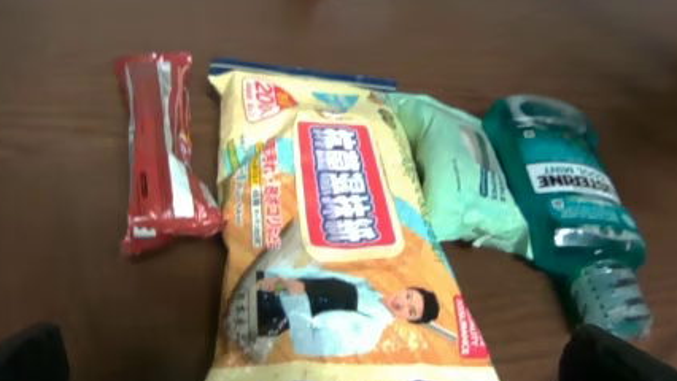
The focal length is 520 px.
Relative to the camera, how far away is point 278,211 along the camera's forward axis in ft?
0.85

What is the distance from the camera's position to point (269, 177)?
0.27 m

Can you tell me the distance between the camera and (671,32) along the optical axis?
60.1 cm

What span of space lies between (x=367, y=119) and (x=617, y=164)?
21.8 cm

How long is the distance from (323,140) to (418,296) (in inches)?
4.00

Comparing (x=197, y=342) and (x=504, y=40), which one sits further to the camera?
(x=504, y=40)

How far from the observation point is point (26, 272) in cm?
23.5

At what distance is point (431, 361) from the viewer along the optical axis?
231 millimetres

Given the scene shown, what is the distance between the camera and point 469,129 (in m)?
0.34

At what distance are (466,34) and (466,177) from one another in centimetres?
23.5

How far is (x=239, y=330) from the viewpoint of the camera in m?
0.22

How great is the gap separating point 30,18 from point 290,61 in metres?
0.19

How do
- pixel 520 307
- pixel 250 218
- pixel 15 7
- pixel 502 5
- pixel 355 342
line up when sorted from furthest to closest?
1. pixel 502 5
2. pixel 15 7
3. pixel 520 307
4. pixel 250 218
5. pixel 355 342

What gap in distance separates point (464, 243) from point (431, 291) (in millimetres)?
76

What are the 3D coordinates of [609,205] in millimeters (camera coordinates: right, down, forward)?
(161, 9, 315)

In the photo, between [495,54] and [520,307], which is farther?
[495,54]

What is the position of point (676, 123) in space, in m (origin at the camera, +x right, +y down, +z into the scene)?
(0.299, -0.060, 0.469)

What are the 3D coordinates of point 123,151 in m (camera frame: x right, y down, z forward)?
(-0.127, -0.023, 0.295)

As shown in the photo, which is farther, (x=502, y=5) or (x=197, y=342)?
(x=502, y=5)

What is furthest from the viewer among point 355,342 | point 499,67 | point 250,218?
point 499,67

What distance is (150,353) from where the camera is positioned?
22.6 centimetres

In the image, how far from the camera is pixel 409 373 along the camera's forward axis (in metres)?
0.23

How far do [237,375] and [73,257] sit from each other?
104 mm
